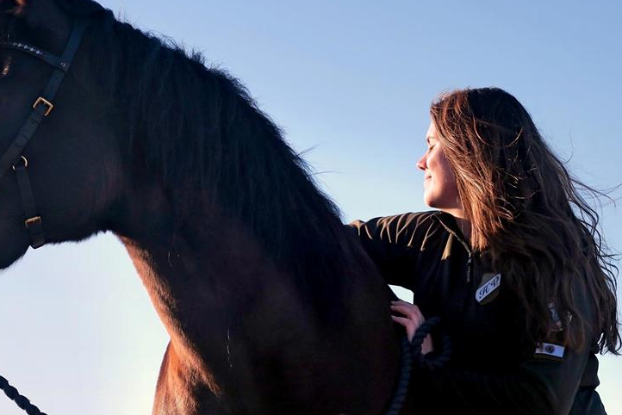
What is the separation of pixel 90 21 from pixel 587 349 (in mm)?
2309

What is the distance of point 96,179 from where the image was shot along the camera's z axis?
9.92 feet

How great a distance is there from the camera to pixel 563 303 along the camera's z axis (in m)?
3.13

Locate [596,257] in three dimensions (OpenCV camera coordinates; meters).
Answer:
(1.20, 0.21, 3.48)

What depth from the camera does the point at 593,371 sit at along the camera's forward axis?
3.35 metres

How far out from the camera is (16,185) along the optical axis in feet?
9.71

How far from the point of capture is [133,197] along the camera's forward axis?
309 centimetres

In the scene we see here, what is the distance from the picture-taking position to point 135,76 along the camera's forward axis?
3147 mm

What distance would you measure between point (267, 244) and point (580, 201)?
1.45m

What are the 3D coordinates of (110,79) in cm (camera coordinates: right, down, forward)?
(-75, -48, 312)

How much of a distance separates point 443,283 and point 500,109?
806 millimetres

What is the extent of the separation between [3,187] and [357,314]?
4.59 feet

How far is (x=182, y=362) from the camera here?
3.24 metres

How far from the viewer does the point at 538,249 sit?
10.7ft

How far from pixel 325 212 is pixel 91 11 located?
4.00 ft

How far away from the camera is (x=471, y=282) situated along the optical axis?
3.46 metres

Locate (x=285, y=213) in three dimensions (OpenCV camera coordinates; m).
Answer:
(-0.10, 0.02, 3.19)

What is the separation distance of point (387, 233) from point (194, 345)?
53.3 inches
